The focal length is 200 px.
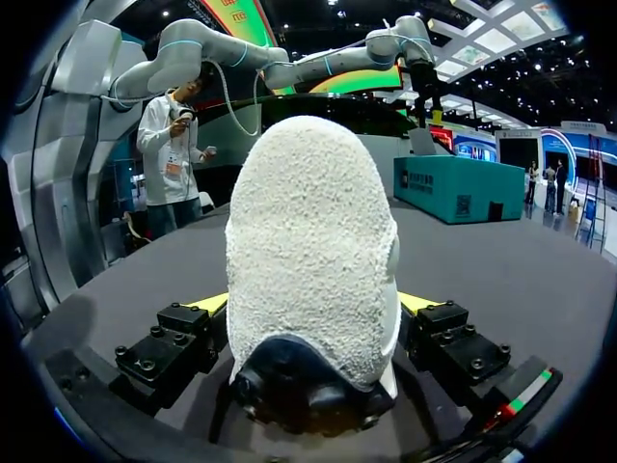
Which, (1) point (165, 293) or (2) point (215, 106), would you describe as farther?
(2) point (215, 106)

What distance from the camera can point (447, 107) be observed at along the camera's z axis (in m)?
5.054

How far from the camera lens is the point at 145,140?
2.318 feet

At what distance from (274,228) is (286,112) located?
2766mm

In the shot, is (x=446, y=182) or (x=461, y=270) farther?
(x=446, y=182)

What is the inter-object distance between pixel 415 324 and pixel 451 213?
0.377 metres

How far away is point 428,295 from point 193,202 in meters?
1.251

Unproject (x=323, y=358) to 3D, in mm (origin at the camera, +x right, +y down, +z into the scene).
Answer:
(4, 37, 47)

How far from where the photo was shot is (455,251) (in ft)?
0.786

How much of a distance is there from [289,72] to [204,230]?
58.9 cm

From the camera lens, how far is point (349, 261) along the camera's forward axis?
5.3 centimetres

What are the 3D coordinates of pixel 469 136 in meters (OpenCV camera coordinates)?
(5.623, -3.061, 5.143)

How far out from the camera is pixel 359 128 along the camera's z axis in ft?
7.922

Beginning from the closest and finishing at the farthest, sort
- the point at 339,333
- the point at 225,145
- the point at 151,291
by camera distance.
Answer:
the point at 339,333, the point at 151,291, the point at 225,145

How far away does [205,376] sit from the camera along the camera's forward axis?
0.293 feet

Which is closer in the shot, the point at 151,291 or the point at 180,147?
the point at 151,291

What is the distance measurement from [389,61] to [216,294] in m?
0.757

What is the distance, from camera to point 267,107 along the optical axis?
2.351m

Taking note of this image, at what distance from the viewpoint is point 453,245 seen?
260mm

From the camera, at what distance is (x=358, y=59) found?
19.64 inches

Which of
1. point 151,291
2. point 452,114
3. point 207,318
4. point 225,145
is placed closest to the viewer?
point 207,318

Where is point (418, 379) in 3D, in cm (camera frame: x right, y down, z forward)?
(6.4, 9.2, 8.1)

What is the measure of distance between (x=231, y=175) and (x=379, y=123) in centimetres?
206.5
